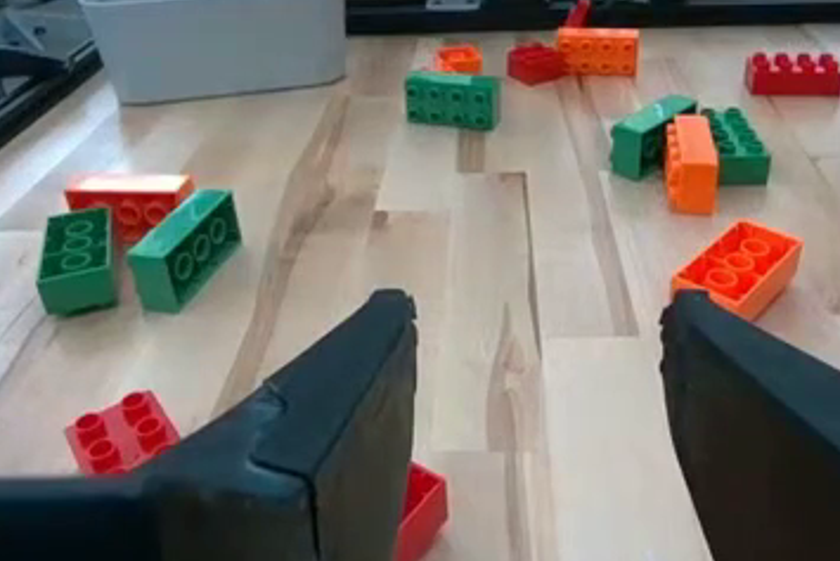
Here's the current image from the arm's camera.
<question>Would choosing the small green block at pixel [76, 285] be an error if the request was for whichever of the small green block at pixel [76, 285] and the orange block at pixel [744, 266] is further right in the image?</question>
<answer>Yes</answer>
<question>Excluding the object nearer the left edge of the view, which one remains, the small green block at pixel [76, 285] or the orange block at pixel [744, 266]?</question>
<answer>The orange block</answer>
